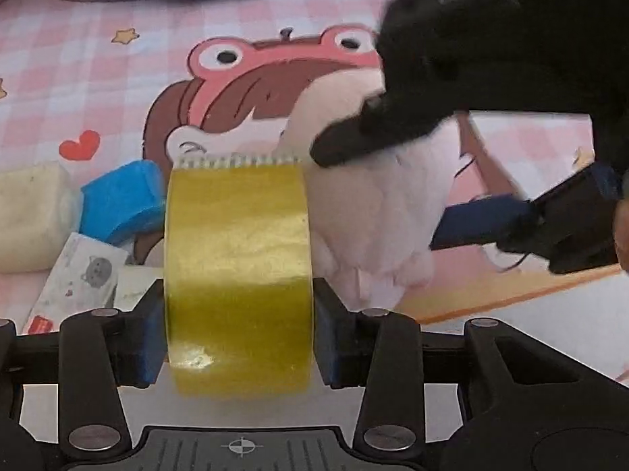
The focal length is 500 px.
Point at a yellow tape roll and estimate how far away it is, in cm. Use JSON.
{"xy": [239, 264], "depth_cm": 13.1}
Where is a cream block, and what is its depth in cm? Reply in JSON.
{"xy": [16, 217], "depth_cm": 21.0}
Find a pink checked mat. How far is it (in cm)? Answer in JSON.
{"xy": [26, 69], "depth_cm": 33.1}
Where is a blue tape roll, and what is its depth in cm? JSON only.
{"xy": [124, 200], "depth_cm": 23.4}
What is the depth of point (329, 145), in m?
0.17
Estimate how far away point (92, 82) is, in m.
0.32
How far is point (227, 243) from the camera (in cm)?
13.4
